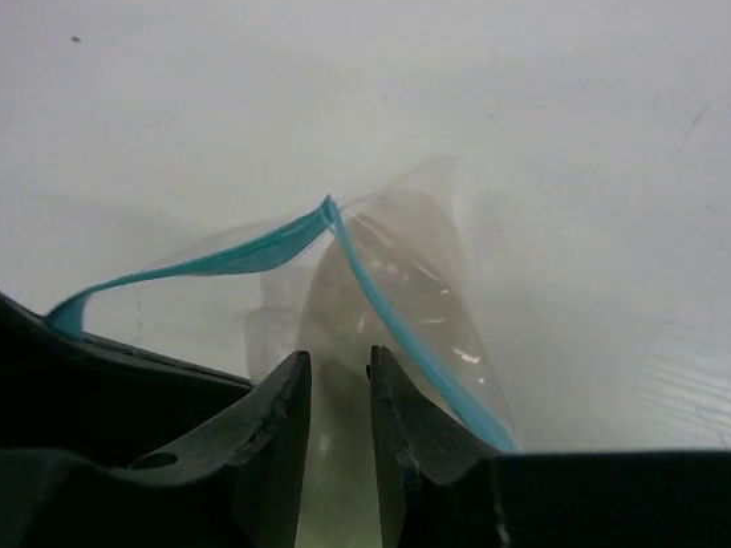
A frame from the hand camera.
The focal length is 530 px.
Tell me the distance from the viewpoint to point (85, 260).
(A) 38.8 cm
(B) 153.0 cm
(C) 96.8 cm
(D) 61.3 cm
(A) 38.8 cm
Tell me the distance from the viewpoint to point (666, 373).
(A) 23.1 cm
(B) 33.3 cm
(A) 23.1 cm
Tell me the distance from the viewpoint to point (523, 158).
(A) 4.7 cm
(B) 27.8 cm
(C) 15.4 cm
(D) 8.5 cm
(B) 27.8 cm
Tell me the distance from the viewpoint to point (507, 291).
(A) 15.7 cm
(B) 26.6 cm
(B) 26.6 cm
